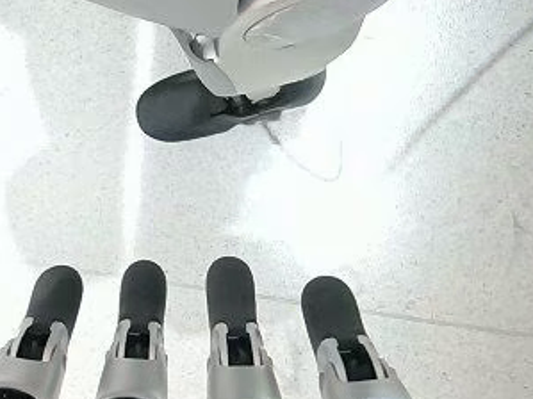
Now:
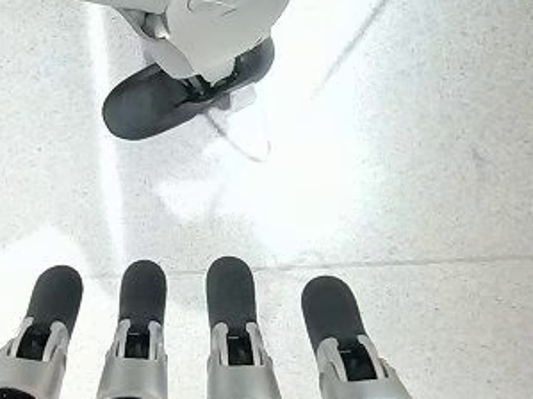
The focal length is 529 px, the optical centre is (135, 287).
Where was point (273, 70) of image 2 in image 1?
[318, 98]
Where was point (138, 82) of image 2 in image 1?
[179, 84]
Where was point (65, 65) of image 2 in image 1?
[108, 53]
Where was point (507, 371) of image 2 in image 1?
out of view
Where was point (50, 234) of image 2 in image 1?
[63, 223]
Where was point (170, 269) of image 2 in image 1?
[177, 280]
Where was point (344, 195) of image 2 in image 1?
[370, 238]
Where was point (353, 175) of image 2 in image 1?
[383, 220]
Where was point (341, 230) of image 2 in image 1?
[360, 274]
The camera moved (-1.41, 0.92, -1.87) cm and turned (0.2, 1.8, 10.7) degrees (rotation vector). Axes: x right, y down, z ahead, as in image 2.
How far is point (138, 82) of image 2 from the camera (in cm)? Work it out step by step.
In image 1: (179, 84)
Lens distortion: small
Corrected for the turn = (179, 84) rotated by (-0.2, -1.8, -10.7) degrees = (124, 83)
Disparity in x = 124 - 138 = -14 px
Pixels from centre = 124 - 135 = -11 px
Depth = (focal length * move right - pixels from centre * move ahead) / disparity = (529 * (-1.41) - (-11) * (-1.87)) / (-14) = (-745.89 - 20.57) / (-14) = -766.46 / (-14) = 54.7 cm
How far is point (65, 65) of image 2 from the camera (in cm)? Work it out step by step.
In image 1: (108, 53)
Lens distortion: small
Corrected for the turn = (108, 53) rotated by (-0.2, -1.8, -10.7) degrees = (49, 65)
Disparity in x = 49 - 65 = -16 px
Pixels from centre = 49 - 135 = -86 px
Depth = (focal length * move right - pixels from centre * move ahead) / disparity = (529 * (-1.41) - (-86) * (-1.87)) / (-16) = (-745.89 - 160.82) / (-16) = -906.71 / (-16) = 56.7 cm
